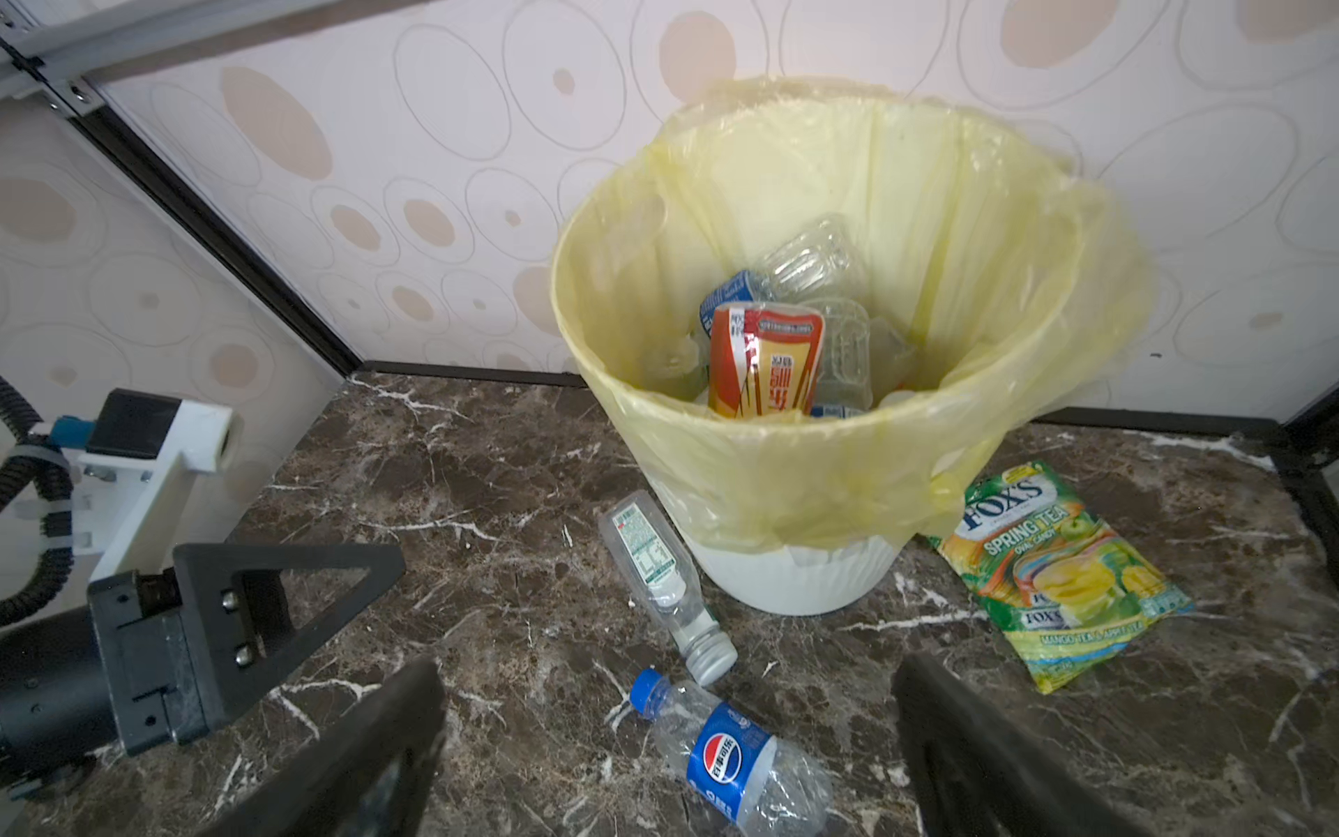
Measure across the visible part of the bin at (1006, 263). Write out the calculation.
Actual size ≈ 28.2 cm
Edges: (667, 122), (983, 465)
Size in the image = sqrt((983 - 667)^2 + (465 - 122)^2) = 466 px
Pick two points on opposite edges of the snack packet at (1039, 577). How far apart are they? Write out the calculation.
Actual size ≈ 11.9 cm
Edges: (989, 615), (1109, 526)
Size in the image = sqrt((1109 - 989)^2 + (615 - 526)^2) = 149 px
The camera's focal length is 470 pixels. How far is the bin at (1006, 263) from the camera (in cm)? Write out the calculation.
Depth = focal length * actual size / size in the image = 470 * 28.2 / 466 = 28.4 cm
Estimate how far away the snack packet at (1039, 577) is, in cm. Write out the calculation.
Depth = focal length * actual size / size in the image = 470 * 11.9 / 149 = 37.5 cm
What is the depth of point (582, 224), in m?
0.293
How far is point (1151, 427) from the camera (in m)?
0.461
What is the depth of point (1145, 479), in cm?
42.0
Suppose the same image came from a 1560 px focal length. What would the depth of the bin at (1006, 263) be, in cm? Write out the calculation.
Depth = focal length * actual size / size in the image = 1560 * 28.2 / 466 = 94.4 cm
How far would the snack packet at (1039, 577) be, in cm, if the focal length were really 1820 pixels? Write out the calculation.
Depth = focal length * actual size / size in the image = 1820 * 11.9 / 149 = 145.4 cm
